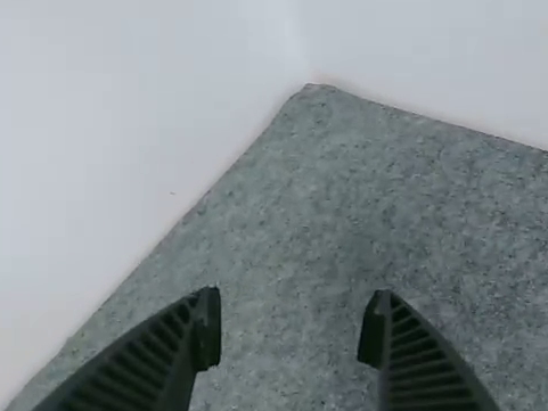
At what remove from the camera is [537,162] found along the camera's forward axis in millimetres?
387

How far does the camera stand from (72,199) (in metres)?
0.40

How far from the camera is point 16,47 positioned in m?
0.33

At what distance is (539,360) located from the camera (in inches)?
12.35

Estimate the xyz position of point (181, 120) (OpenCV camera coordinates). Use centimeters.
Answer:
(-8.0, -7.4, 44.5)

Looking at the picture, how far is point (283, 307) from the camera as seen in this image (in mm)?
388

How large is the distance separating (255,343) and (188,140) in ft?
0.62

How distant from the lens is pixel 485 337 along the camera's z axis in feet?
1.08

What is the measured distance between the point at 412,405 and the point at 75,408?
0.06 metres

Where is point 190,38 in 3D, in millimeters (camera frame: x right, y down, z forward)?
(-69, -139, 424)

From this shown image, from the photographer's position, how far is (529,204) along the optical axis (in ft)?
1.22

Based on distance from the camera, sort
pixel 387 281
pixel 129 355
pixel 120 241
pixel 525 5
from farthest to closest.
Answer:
1. pixel 120 241
2. pixel 387 281
3. pixel 525 5
4. pixel 129 355

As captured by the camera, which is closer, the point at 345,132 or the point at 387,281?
the point at 387,281

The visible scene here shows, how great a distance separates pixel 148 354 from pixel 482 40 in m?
0.35

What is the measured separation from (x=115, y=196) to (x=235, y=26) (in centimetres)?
18.1

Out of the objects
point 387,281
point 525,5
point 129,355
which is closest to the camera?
point 129,355

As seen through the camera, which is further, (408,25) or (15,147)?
(408,25)

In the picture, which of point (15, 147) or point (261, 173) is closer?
point (15, 147)

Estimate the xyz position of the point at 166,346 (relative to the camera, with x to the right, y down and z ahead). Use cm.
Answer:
(-2.2, 2.9, 10.5)

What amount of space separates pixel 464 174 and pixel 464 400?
0.34m

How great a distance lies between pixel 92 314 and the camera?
0.44m

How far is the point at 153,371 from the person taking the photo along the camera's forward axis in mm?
97

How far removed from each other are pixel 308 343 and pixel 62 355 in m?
0.21
